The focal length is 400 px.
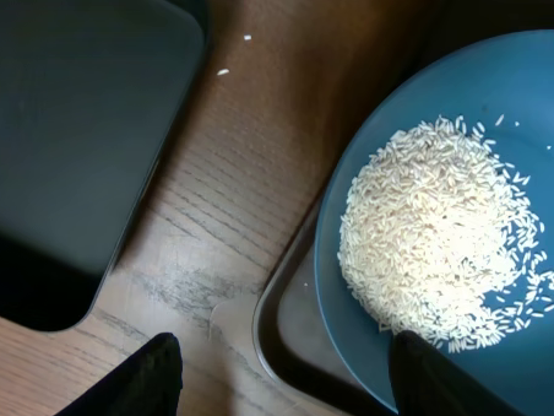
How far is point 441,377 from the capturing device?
0.07m

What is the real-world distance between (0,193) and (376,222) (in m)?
0.21

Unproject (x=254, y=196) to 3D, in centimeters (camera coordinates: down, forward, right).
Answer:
(-0.6, 23.0, -1.3)

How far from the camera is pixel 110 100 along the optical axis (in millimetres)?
218

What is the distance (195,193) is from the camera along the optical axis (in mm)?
229

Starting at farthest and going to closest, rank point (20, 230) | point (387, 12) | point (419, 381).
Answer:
point (20, 230)
point (387, 12)
point (419, 381)

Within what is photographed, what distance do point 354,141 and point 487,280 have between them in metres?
0.13

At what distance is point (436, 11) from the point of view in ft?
0.69

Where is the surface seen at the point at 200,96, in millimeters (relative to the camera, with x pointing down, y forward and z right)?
(-61, 219, -42)

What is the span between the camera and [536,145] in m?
0.22

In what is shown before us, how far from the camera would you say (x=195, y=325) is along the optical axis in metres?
0.25

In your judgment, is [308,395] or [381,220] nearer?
[381,220]

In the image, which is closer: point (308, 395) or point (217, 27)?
point (217, 27)

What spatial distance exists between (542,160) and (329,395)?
0.627ft

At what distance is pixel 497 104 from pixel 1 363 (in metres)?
0.33

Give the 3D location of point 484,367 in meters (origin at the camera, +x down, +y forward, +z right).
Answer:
(0.097, 0.237, 0.126)

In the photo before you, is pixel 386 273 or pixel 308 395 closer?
pixel 386 273

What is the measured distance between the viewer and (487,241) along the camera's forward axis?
22.6cm

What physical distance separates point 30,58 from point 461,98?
0.754 ft

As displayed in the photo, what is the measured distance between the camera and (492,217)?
22.4cm

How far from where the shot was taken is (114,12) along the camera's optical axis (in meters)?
0.21

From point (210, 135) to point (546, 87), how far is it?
178 millimetres

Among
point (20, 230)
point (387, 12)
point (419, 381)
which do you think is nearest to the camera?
point (419, 381)
